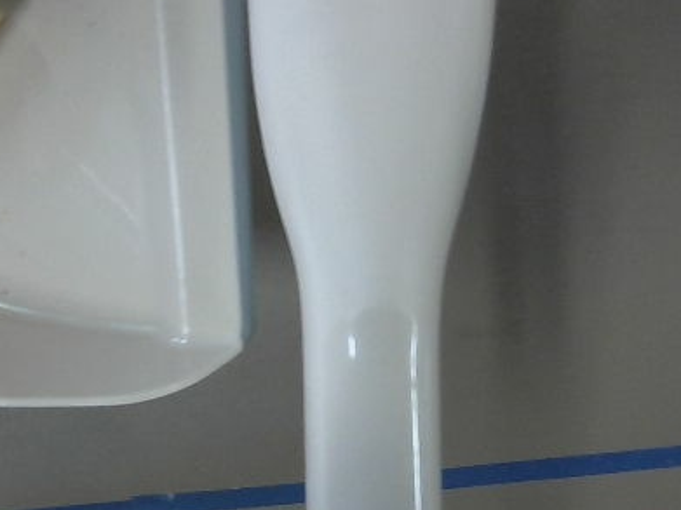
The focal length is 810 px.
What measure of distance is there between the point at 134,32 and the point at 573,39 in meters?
0.15

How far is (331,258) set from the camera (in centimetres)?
12.7

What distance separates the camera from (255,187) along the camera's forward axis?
29.0 centimetres

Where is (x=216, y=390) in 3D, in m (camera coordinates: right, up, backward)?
(-0.049, -0.053, -0.313)

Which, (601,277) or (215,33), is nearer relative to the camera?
(215,33)

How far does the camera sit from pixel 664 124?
29.3 cm

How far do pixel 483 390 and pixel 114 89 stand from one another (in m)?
0.18

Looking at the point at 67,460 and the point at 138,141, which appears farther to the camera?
the point at 67,460

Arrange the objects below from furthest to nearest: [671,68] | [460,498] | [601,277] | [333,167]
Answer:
[460,498] > [601,277] > [671,68] > [333,167]

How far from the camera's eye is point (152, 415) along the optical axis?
31.4 cm

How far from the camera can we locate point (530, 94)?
0.29 meters

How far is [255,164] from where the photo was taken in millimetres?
286

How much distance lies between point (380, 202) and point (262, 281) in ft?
0.60

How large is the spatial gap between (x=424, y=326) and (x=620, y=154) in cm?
19.5

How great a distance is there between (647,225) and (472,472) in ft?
0.39

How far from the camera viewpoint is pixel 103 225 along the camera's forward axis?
0.28 m

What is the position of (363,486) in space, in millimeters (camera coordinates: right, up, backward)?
(4, -37, -128)

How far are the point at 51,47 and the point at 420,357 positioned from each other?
0.20 m

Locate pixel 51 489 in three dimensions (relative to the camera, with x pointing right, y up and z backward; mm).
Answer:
(-118, -96, -321)

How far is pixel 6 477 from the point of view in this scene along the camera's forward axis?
31.8 cm

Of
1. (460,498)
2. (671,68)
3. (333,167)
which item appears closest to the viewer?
(333,167)

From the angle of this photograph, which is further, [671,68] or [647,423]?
[647,423]

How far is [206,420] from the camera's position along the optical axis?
0.32m
